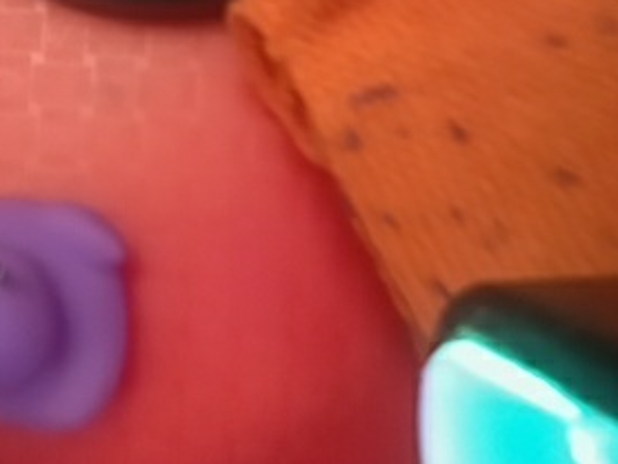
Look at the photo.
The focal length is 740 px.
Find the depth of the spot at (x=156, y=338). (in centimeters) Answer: 11.2 centimeters
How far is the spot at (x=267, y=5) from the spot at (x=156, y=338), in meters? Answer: 0.053 meters
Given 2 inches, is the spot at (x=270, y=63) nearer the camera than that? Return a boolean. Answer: False
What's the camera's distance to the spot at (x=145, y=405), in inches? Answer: 4.4 inches
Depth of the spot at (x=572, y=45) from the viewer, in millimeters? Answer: 96 millimeters
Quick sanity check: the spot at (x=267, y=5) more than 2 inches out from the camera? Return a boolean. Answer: True
